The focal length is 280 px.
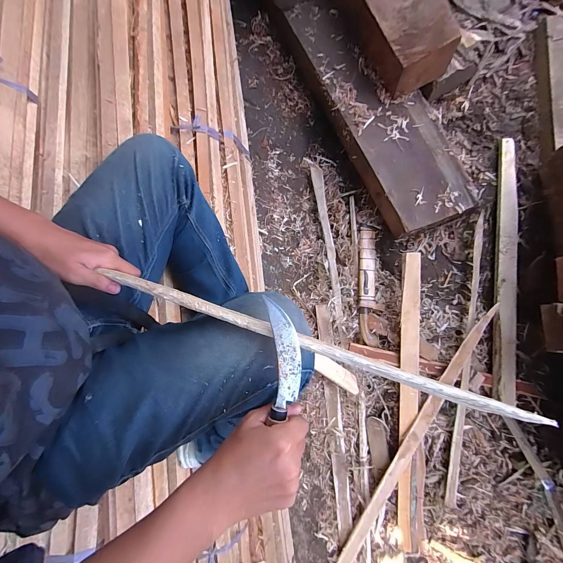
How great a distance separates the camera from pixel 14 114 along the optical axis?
594 mm

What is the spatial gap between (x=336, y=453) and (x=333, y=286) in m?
0.592

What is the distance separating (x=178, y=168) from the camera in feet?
1.562

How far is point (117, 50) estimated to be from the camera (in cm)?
64.1

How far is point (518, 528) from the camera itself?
829mm

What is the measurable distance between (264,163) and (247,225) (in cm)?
37.8

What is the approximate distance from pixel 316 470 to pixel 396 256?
810 millimetres

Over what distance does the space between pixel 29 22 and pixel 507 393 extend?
64.28 inches

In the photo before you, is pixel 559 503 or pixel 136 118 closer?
pixel 136 118

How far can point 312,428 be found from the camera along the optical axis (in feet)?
3.148

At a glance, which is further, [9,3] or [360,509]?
[360,509]

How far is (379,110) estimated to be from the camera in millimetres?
1016

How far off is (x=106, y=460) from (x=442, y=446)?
100.0 centimetres

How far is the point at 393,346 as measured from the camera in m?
0.962

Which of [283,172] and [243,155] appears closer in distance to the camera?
[243,155]

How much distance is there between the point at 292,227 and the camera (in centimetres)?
110.3

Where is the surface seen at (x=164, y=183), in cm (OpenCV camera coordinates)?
(-19.9, -16.5, 46.7)

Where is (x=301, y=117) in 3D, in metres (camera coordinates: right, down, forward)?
(0.085, -0.705, 1.221)

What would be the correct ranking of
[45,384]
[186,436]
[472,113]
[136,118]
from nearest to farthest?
[45,384], [186,436], [136,118], [472,113]

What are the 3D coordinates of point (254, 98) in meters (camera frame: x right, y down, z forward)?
(-0.115, -0.751, 1.165)

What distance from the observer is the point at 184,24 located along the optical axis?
83.7 cm

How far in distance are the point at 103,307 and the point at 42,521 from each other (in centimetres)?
26.5

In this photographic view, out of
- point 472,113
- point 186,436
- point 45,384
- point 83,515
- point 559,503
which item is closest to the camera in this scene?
point 45,384
